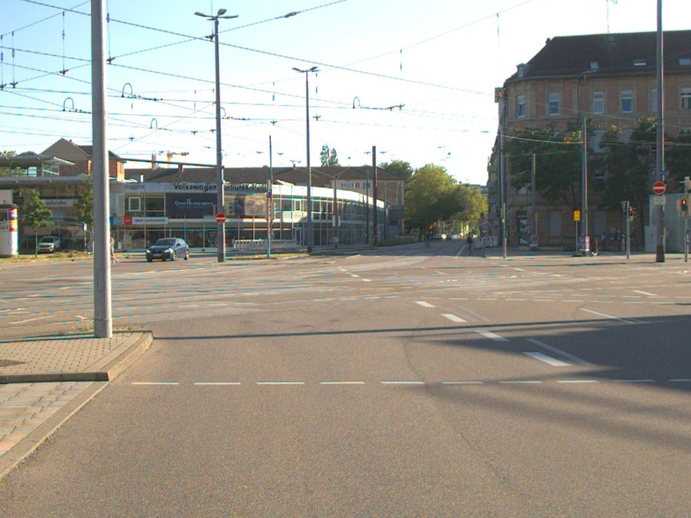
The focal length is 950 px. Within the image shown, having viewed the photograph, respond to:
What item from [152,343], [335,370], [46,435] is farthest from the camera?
[152,343]

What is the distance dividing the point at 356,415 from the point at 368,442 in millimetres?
1192

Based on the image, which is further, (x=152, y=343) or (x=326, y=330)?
(x=326, y=330)

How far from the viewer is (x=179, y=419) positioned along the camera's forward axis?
8.06 metres

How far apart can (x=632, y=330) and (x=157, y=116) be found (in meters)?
18.2

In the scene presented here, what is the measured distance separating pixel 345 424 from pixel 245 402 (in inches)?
55.6

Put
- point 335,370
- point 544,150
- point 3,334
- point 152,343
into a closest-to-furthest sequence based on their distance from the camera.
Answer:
point 335,370 < point 152,343 < point 3,334 < point 544,150

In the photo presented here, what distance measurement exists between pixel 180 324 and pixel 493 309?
731 centimetres

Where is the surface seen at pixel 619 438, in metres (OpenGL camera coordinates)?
(2.20, -1.37, -7.82)

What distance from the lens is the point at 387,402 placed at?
9.30m

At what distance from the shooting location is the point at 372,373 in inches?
438

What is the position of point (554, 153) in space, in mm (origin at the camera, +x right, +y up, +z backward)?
(17239, 8368, -79716)

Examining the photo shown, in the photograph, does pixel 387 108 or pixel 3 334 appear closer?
pixel 3 334

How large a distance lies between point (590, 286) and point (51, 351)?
19758 millimetres

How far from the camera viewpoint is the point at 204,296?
80.5ft

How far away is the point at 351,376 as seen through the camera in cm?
1107

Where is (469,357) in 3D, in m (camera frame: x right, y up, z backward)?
(1.68, -1.28, -13.11)

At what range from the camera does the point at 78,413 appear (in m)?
8.22

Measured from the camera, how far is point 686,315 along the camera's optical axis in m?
20.1

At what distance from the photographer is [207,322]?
1713cm

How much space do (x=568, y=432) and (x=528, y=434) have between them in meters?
0.36

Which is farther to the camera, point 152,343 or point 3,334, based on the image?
point 3,334

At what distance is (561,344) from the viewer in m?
14.8
